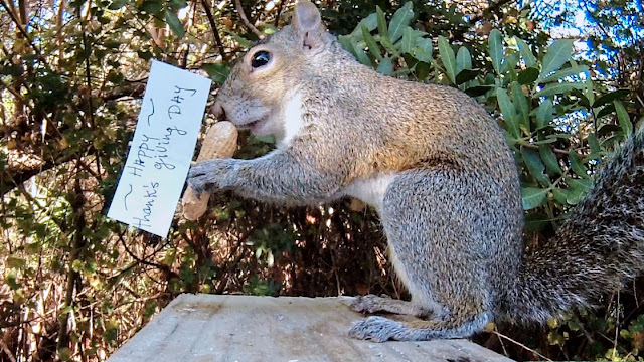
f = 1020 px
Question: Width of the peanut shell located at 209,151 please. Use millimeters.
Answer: A grasp on the peanut shell located at 209,151 requires a jaw opening of about 16 mm.

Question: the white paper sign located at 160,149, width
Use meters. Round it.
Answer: To fit around the white paper sign located at 160,149, the fingers should spread 0.03 m.

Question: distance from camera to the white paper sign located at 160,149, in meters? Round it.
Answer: Along the camera's viewing axis, the white paper sign located at 160,149 is 0.44 m out.

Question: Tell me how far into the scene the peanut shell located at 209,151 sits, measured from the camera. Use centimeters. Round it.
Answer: The peanut shell located at 209,151 appears at a camera distance of 48 cm.

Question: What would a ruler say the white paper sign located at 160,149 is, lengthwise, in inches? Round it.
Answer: Along its longest axis, the white paper sign located at 160,149 measures 3 in.

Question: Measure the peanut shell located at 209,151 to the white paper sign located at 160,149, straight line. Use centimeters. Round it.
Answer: In the real scene, the peanut shell located at 209,151 and the white paper sign located at 160,149 are separated by 4 cm, point to point.

